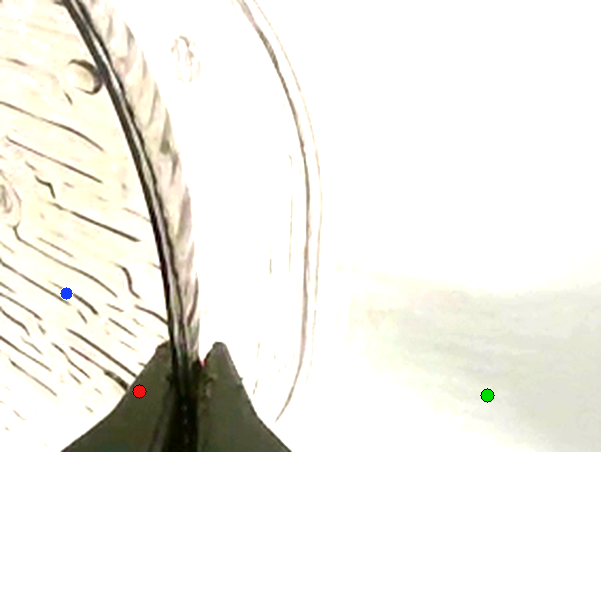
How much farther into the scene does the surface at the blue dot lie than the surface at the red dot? Roughly 62 millimeters
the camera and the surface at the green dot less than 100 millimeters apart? Nope
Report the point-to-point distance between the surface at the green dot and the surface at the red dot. Roughly 85 millimeters
